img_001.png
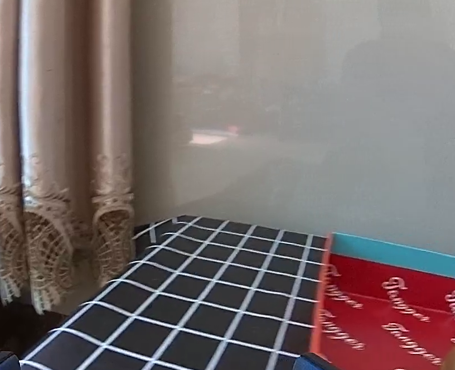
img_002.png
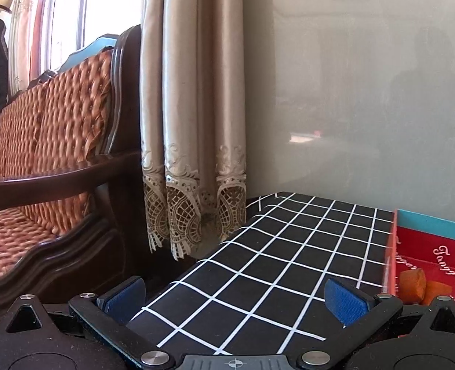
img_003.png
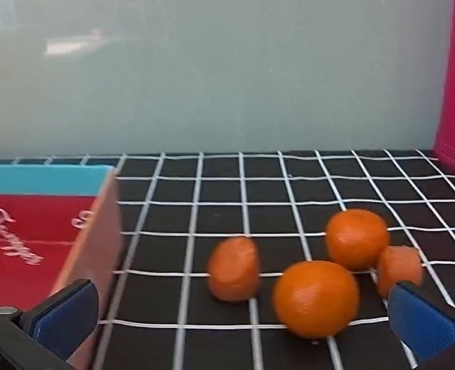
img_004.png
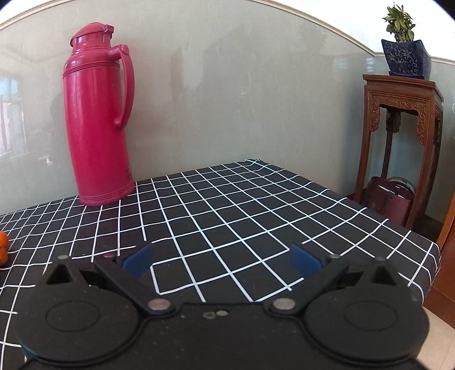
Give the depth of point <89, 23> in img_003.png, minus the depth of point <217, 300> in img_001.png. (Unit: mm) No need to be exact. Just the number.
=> 80
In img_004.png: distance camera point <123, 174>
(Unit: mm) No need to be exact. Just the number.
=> 397
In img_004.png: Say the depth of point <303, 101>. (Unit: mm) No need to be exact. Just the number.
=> 654
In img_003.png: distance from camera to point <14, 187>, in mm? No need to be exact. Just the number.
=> 281
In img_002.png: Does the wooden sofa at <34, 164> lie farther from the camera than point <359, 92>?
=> yes
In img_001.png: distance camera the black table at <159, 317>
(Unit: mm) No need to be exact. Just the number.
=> 319
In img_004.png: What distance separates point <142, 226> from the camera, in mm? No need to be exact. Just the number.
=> 303
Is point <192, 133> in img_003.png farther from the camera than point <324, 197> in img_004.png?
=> yes
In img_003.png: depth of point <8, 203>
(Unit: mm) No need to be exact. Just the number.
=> 285
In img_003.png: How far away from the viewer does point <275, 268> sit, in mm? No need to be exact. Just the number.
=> 280
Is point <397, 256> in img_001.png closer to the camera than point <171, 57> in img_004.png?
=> yes
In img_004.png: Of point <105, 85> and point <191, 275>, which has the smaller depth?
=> point <191, 275>
